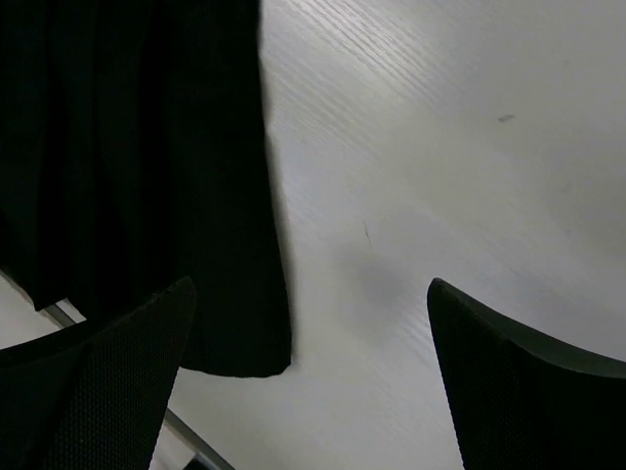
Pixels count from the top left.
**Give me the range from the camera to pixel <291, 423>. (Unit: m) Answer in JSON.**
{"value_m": 0.306}

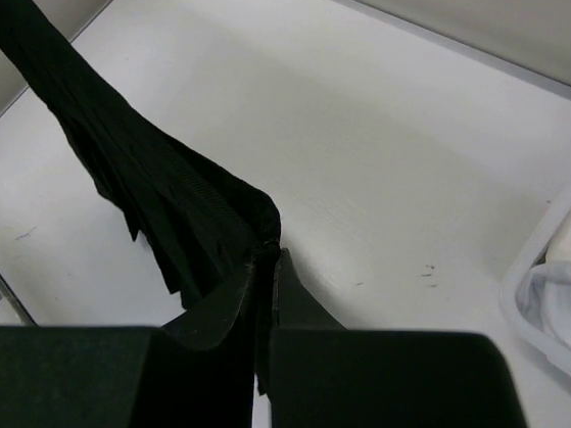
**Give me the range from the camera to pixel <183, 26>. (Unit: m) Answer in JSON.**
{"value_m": 0.738}

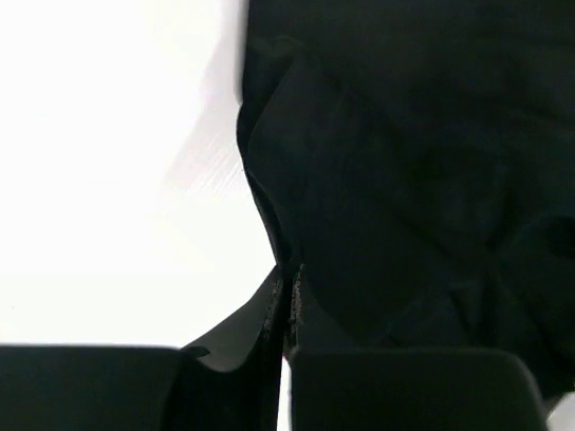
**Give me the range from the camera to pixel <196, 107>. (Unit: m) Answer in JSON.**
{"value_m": 0.350}

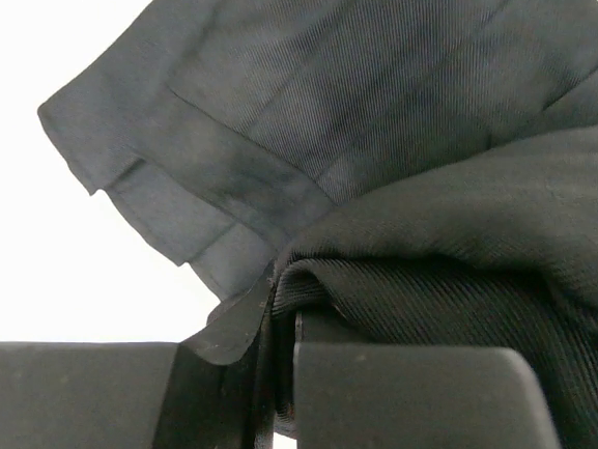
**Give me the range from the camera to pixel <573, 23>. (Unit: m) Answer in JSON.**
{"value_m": 0.154}

